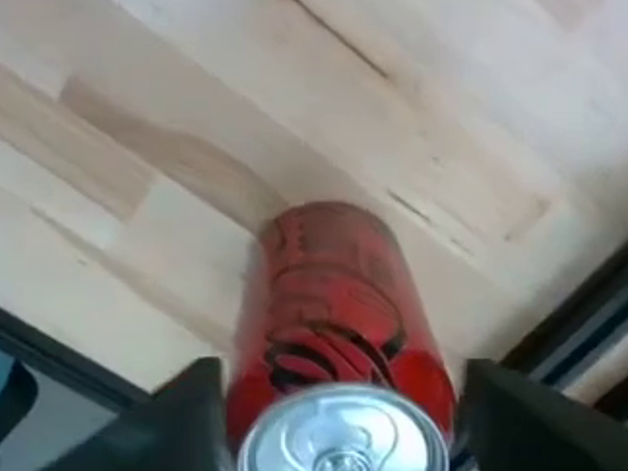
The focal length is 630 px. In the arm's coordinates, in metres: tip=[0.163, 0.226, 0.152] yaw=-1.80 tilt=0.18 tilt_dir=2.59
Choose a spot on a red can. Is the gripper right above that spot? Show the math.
Red can: at (334, 396)
Spot straight below the gripper: (351, 127)
Offset right in the picture ~ -0.005 m
Offset up in the picture ~ -0.029 m
Picture right, in the arm's axes = (cos(yaw), sin(yaw)) = (cos(-1.80), sin(-1.80)) = (-0.227, -0.974)
Picture up, in the arm's axes = (-sin(yaw), cos(yaw)) = (0.974, -0.227)
Move = offset right * picture right + offset up * picture up = -0.005 * (-0.227, -0.974) + (-0.029) * (0.974, -0.227) = (-0.027, 0.011) m
Goal = tip + move = (0.163, 0.226) + (-0.027, 0.011) = (0.136, 0.237) m
Distance to move = sqrt((-0.027)**2 + 0.011**2) = 0.029 m
Lined up (within 0.02 m)? 0.029 >= 0.02, so no
